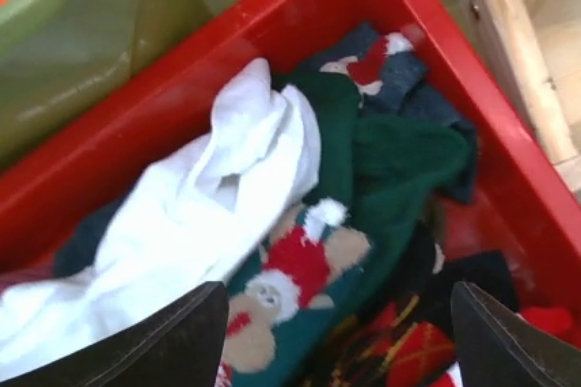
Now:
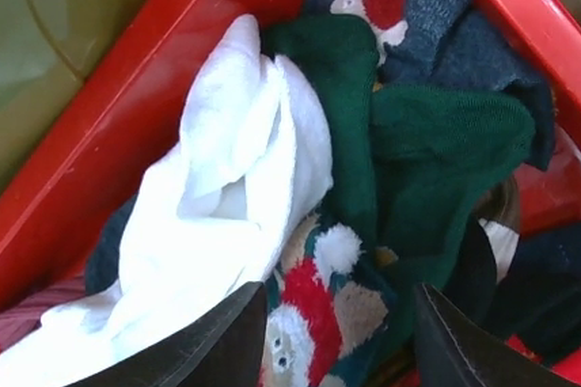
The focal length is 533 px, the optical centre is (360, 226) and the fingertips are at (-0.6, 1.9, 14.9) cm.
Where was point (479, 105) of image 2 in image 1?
[434, 132]
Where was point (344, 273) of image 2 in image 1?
[335, 225]
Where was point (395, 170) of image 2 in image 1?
[363, 182]
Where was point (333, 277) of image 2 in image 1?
[326, 229]
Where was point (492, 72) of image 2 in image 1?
[441, 117]
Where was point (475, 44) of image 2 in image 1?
[428, 101]
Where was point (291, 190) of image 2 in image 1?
[295, 172]
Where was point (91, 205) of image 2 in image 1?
[74, 203]
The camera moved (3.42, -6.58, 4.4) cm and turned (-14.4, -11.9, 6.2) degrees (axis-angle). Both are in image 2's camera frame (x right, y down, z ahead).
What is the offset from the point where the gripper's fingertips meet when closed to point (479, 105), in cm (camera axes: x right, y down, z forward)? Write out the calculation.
In image 1: (434, 132)
Lens distortion: small
With the camera's turn undone = (434, 132) rotated by (14.4, 11.9, -6.2) degrees = (544, -41)
Disparity in y = -41 - 105 = -146 px
Pixels from centre = -41 - 226 = -267 px
Depth = (focal length × move down - pixels from centre × move ahead) / disparity = (533 × (-6.58) - (-267) × 4.4) / (-146) = (-3507.14 - (-1174.8)) / (-146) = -2332.34 / (-146) = 16.0 cm
Right of the camera = (x - centre x) × depth / focal length = (479 - 360) × 16.0 / 533 = 3.6 cm
Down from the camera = (y - centre y) × depth / focal length = (105 - 226) × 16.0 / 533 = -3.6 cm
From the fingertips = (right, down, depth) - fingertips = (3.6, -3.6, 16.0) - (-0.6, 1.9, 14.9) = (4.2, -5.5, 1.1) cm
Would the fingertips close on that exact spot? no
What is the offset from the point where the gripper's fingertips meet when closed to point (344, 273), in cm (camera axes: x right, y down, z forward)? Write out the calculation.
In image 1: (335, 225)
Lens distortion: small
With the camera's turn undone = (335, 225) rotated by (14.4, 11.9, -6.2) degrees = (440, 84)
Disparity in y = 84 - 273 = -189 px
Pixels from centre = 84 - 226 = -142 px
Depth = (focal length × move down - pixels from centre × move ahead) / disparity = (533 × (-6.58) - (-142) × 4.4) / (-189) = (-3507.14 - (-624.8)) / (-189) = -2882.34 / (-189) = 15.3 cm
Right of the camera = (x - centre x) × depth / focal length = (344 - 360) × 15.3 / 533 = -0.5 cm
Down from the camera = (y - centre y) × depth / focal length = (273 - 226) × 15.3 / 533 = 1.3 cm
From the fingertips = (right, down, depth) - fingertips = (-0.5, 1.3, 15.3) - (-0.6, 1.9, 14.9) = (0.1, -0.6, 0.4) cm
Would the fingertips close on that exact spot? maybe
